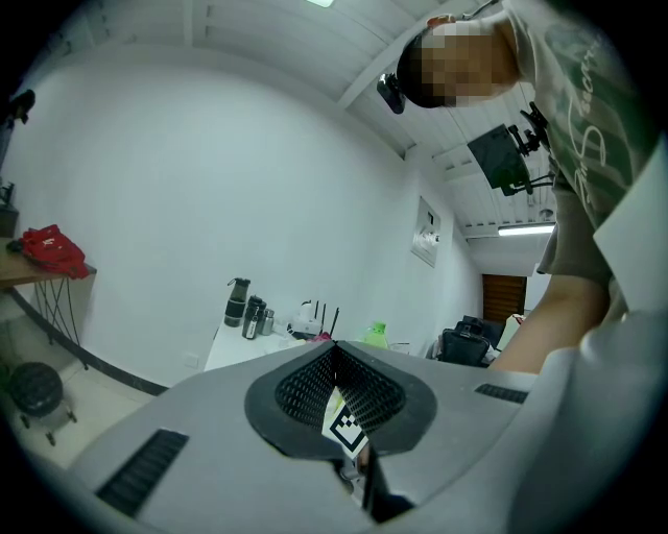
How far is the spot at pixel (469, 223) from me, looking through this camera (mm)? The spot at pixel (469, 223) sits about 2379 millimeters away.
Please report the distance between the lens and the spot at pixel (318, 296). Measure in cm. 109.7 centimeters from the camera.
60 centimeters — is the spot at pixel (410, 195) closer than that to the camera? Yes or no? No.
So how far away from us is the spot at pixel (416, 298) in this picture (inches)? The camera is 52.5 inches from the spot at pixel (416, 298).
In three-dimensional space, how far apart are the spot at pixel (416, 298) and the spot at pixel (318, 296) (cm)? Roughly 90.5 centimeters in a straight line.
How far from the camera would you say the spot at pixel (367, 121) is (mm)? Its depth is about 1292 millimeters.
